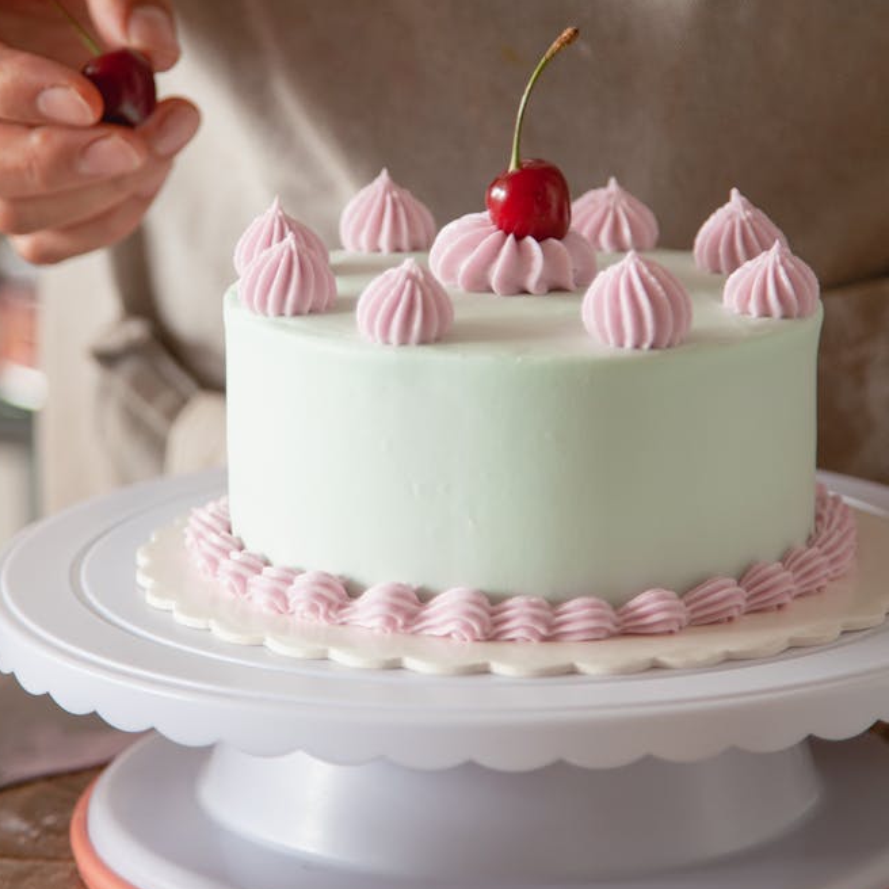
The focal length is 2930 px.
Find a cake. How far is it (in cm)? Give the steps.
Position in the image: (522, 422)
Endpoints: (229, 422), (815, 427)
Apparent size = √((815 − 229)² + (427 − 422)²) = 586 px
Actual size ≈ 16.5 cm
Distance = focal length × actual size / apparent size = 2930 × 16.5 / 586 = 82.5 cm
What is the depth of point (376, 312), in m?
0.824
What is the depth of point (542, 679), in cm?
77.7
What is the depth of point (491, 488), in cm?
81.5
